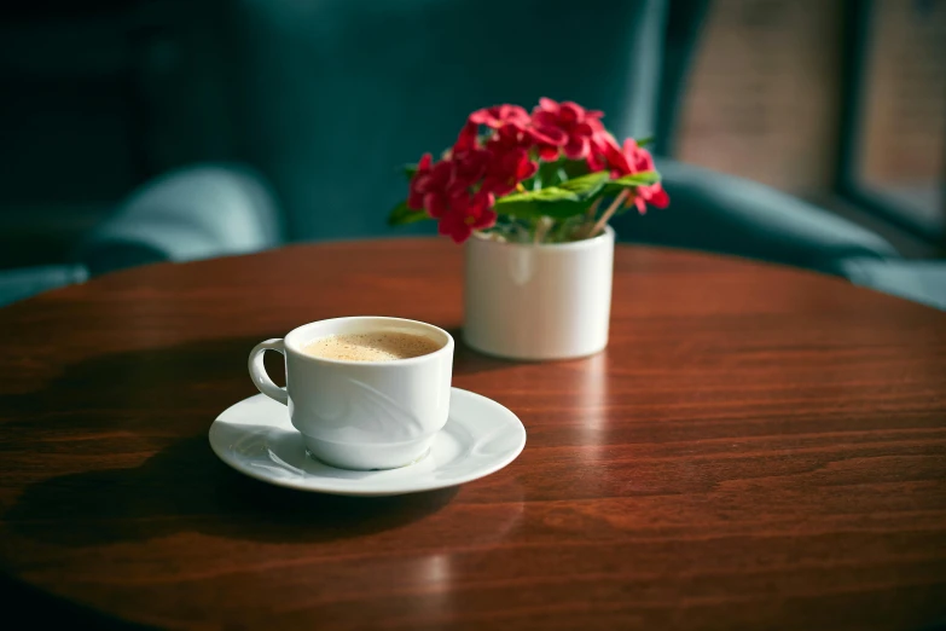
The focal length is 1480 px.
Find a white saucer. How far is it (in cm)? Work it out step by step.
Pixel: (440, 468)
Endpoints: (213, 449), (524, 444)
Size in pixels = sqrt((524 - 213)^2 + (449 - 444)^2) = 311 px
True size: about 15.1 cm
Distance from the camera = focal length * true size / size in pixels = 1480 * 15.1 / 311 = 71.9 cm
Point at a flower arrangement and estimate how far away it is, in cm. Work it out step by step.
Pixel: (530, 178)
Endpoints: (410, 187), (651, 166)
Size in pixels = sqrt((651 - 410)^2 + (187 - 166)^2) = 242 px
True size: about 14.2 cm
Distance from the camera = focal length * true size / size in pixels = 1480 * 14.2 / 242 = 86.8 cm
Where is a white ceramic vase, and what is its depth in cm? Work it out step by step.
Pixel: (539, 297)
Endpoints: (465, 306), (610, 289)
Size in pixels = sqrt((610 - 465)^2 + (306 - 289)^2) = 146 px
True size: about 8.8 cm
Distance from the camera = focal length * true size / size in pixels = 1480 * 8.8 / 146 = 89.2 cm
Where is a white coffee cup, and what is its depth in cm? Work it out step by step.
Pixel: (363, 394)
Endpoints: (251, 375), (447, 409)
Size in pixels = sqrt((447 - 251)^2 + (409 - 375)^2) = 199 px
True size: about 9.3 cm
Distance from the camera = focal length * true size / size in pixels = 1480 * 9.3 / 199 = 69.2 cm
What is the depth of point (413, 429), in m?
0.692
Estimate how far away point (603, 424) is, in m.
0.784
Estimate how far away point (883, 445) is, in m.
0.758
